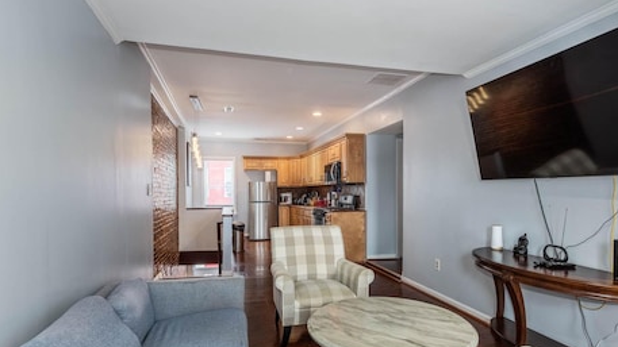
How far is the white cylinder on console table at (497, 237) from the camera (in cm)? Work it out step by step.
Edges: (497, 224), (496, 250)
True span ≈ 22.4 cm
Apparent span = √((497 - 496)² + (250 - 224)²) = 26 px
Focal length ≈ 350 px
Distance from the camera = focal length × true span / apparent span = 350 × 22.4 / 26 = 301.5 cm
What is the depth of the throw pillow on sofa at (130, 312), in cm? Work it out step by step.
Edges: (117, 284), (151, 327)
True span ≈ 30.1 cm
Apparent span = √((151 - 117)² + (327 - 284)²) = 55 px
Distance from the camera = focal length × true span / apparent span = 350 × 30.1 / 55 = 191.5 cm
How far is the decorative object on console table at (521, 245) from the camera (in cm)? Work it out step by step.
Edges: (523, 233), (522, 260)
True span ≈ 22.3 cm
Apparent span = √((523 - 522)² + (260 - 233)²) = 27 px
Distance from the camera = focal length × true span / apparent span = 350 × 22.3 / 27 = 289.1 cm
